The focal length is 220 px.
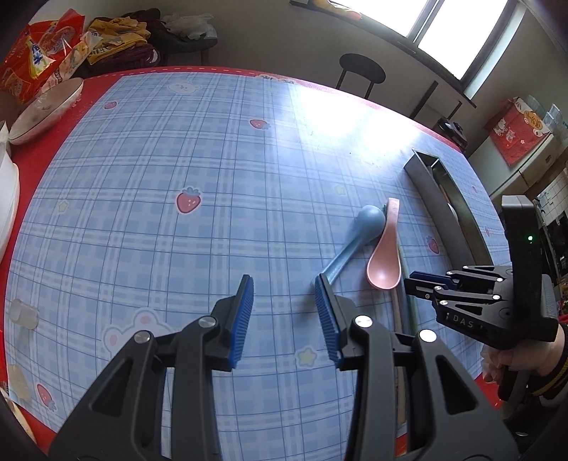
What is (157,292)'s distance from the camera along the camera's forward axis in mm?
152

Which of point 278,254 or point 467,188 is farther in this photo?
point 467,188

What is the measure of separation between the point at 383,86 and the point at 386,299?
4.566 feet

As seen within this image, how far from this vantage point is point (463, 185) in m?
0.429

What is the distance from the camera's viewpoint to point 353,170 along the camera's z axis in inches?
11.58

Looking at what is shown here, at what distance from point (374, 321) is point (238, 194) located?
18.1cm

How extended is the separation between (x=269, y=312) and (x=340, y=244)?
10.3 centimetres

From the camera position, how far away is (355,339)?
7.1 cm

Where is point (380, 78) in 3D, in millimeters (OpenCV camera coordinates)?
(490, -759, 835)

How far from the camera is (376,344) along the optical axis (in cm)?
6.3

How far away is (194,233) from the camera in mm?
186

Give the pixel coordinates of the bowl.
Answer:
(5, 199)

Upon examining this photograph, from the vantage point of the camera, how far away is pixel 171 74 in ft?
1.051

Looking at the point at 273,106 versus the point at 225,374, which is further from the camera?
the point at 273,106

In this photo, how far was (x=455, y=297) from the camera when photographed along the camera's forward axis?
0.447ft

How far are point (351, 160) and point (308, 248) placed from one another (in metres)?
0.171

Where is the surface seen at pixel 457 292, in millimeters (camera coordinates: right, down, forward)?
(150, 56, 139)

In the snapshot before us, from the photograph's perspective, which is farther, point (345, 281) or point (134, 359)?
point (345, 281)
